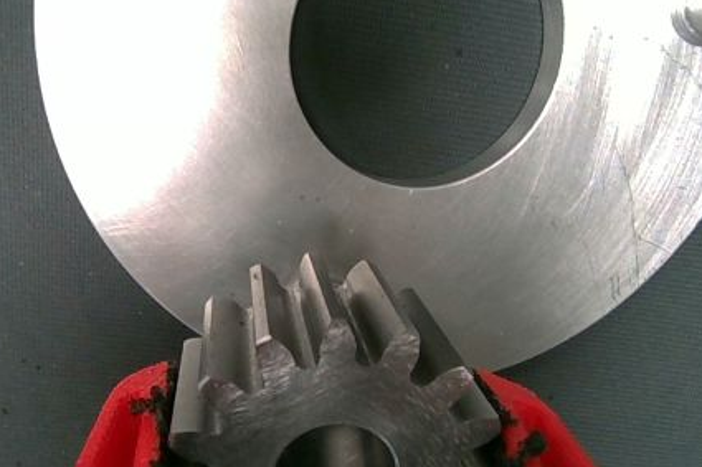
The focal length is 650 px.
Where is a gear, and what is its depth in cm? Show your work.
Position in the image: (332, 411)
Edge pixels: (173, 410), (478, 457)
Apparent size = sqrt((478 - 173)^2 + (457 - 410)^2) = 309 px
Real size: about 3.9 cm
Depth = focal length * real size / apparent size = 650 * 3.9 / 309 = 8.2 cm
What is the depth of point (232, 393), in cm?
7.7
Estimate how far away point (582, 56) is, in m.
0.117
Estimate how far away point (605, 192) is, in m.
0.124
